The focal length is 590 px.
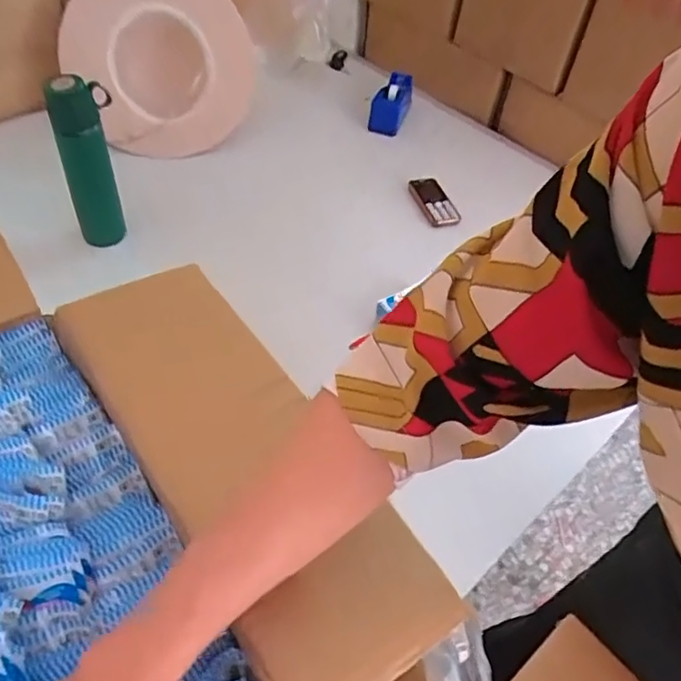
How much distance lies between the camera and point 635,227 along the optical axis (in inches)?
8.91

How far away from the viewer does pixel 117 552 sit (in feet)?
1.39

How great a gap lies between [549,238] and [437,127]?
145.3cm

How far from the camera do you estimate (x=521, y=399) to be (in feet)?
0.95

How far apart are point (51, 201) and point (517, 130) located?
1.08 m

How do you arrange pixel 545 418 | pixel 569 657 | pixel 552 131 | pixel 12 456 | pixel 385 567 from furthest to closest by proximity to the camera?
pixel 552 131
pixel 569 657
pixel 12 456
pixel 385 567
pixel 545 418

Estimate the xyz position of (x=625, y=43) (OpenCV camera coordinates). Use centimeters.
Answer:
(54.8, -57.2, 114.5)

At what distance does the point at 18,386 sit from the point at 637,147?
466mm

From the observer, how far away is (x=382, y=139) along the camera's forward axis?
160.2 cm

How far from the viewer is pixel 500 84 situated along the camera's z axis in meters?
1.42

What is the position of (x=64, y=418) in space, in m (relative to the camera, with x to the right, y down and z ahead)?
(-0.219, 0.062, 0.473)

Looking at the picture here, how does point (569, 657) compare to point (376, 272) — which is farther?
point (376, 272)

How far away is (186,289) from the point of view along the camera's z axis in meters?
0.53

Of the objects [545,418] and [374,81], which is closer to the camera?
[545,418]

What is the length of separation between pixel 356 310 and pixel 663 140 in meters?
1.59

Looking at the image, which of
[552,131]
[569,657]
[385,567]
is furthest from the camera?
[552,131]

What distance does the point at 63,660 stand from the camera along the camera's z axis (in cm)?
38.6

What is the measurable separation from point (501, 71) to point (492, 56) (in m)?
0.04

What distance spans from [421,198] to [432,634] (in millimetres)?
942

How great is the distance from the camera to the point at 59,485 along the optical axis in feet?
1.44

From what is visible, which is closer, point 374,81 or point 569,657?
point 569,657

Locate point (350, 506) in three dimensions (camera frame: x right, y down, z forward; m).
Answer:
(0.006, 0.096, 0.343)

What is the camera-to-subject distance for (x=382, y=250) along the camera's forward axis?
1.79 m
